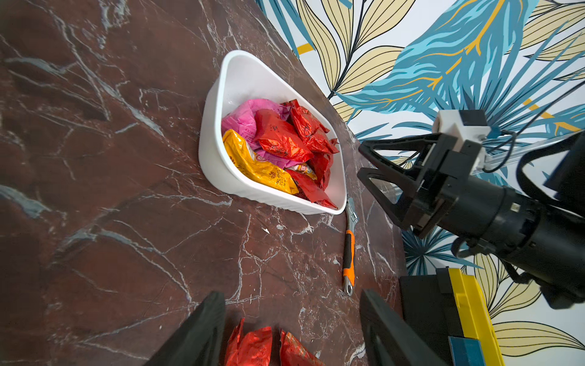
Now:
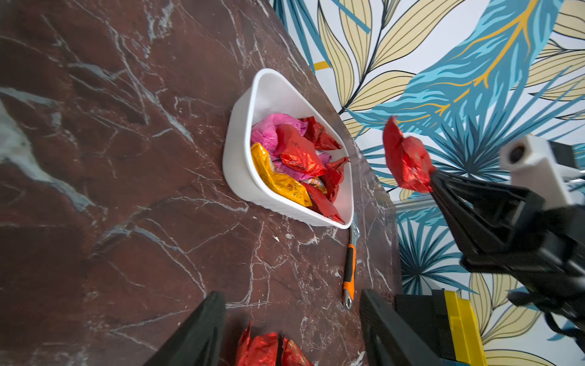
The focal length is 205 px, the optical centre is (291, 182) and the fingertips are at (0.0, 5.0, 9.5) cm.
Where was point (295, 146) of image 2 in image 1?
[274, 131]
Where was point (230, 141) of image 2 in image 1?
[204, 132]
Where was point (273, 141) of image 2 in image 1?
[251, 128]
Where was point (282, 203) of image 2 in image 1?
[265, 193]
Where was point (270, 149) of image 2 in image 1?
[248, 136]
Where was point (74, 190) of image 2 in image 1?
[24, 195]
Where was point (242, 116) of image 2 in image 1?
[213, 102]
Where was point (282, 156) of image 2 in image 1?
[261, 142]
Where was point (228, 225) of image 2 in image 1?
[210, 220]
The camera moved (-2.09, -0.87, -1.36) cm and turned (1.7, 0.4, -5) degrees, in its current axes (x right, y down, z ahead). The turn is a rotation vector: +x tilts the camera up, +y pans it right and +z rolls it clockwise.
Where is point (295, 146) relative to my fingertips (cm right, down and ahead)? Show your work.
Match in image 1: (274, 131)
Lens distortion: small
With the camera's turn undone = (274, 131) rotated by (-1.7, -0.4, 5) degrees = (277, 136)
Disparity in x = 277 - 295 = -18 px
Pixels from centre = 277 - 291 = -14 px
Depth = (focal length * move right - pixels from centre * move ahead) / disparity = (205 * (-2.09) - (-14) * (-1.36)) / (-18) = (-428.45 - 19.04) / (-18) = -447.49 / (-18) = 24.9 cm
Right of the camera: about 0.5 cm
Down from the camera: about -4.0 cm
From the fingertips = (right, down, depth) - fingertips = (0.5, -4.0, 24.9) - (0.0, 5.0, 9.5) = (0.5, -9.0, 15.4) cm
Would closing now pinch that exact spot? no
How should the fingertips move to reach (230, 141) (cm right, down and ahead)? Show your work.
Match in image 1: (204, 132)
Lens distortion: small
With the camera's turn undone = (204, 132) rotated by (-1.7, -0.4, 5) degrees = (207, 131)
Disparity in x = 207 - 230 = -23 px
Pixels from centre = 207 - 291 = -84 px
Depth = (focal length * move right - pixels from centre * move ahead) / disparity = (205 * (-2.09) - (-84) * (-1.36)) / (-23) = (-428.45 - 114.24) / (-23) = -542.69 / (-23) = 23.6 cm
Right of the camera: about -7.1 cm
Down from the camera: about -4.3 cm
From the fingertips = (right, down, depth) - fingertips = (-7.1, -4.3, 23.6) - (0.0, 5.0, 9.5) = (-7.1, -9.3, 14.1) cm
Would closing now pinch that exact spot? no
